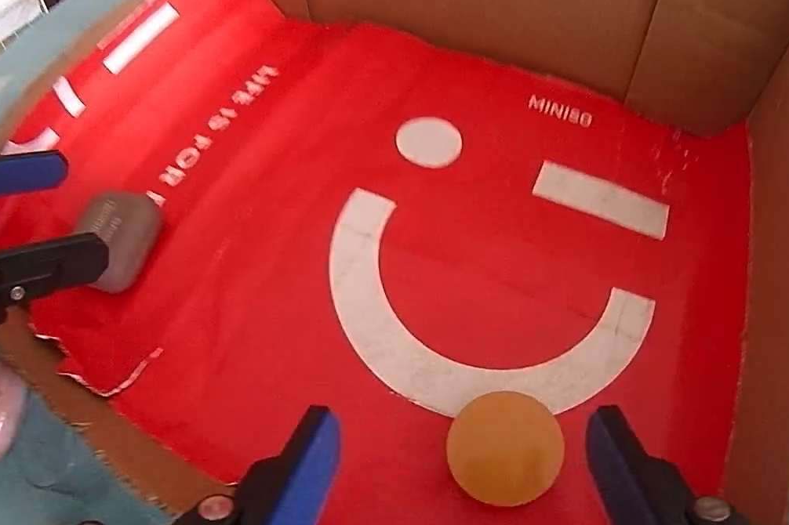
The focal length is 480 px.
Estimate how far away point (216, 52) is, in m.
0.245
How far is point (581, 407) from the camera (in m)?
0.168
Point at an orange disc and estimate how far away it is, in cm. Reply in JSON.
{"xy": [506, 442], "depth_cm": 14.4}
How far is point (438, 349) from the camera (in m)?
0.176
